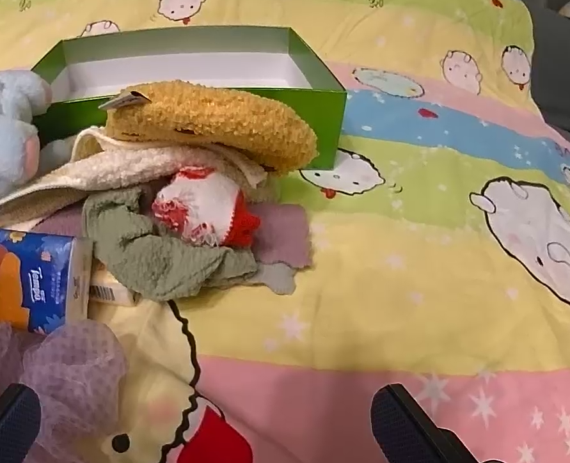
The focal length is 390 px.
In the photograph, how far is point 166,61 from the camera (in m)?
0.414

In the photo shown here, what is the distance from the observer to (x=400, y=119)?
0.414 meters

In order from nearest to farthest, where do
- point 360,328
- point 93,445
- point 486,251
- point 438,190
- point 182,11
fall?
1. point 93,445
2. point 360,328
3. point 486,251
4. point 438,190
5. point 182,11

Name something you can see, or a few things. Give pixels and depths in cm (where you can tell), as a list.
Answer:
- red-and-white ball (203,205): 18.5 cm
- striped cartoon bedspread (466,282): 24.4 cm
- tissue pack (24,282): 16.1 cm
- lilac mesh pouf (69,378)
- cream towel (107,172): 18.7 cm
- green cloth (164,251): 19.3 cm

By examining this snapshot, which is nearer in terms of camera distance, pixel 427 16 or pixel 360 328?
pixel 360 328

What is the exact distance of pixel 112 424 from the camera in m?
0.138

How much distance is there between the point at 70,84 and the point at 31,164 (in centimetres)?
28.8

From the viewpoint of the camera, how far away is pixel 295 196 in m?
0.293

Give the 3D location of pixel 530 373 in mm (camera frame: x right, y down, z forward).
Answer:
(151, 77, 192)

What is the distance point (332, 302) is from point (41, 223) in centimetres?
17.9

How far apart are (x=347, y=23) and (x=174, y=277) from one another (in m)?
0.530

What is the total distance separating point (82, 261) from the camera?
172 millimetres

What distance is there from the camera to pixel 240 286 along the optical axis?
22.3 cm

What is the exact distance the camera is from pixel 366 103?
0.433 meters

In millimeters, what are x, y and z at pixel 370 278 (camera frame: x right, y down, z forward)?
(53, 28, 238)

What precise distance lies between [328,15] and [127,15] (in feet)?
1.006

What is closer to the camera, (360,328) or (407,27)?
(360,328)

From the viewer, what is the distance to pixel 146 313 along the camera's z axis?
0.662 ft
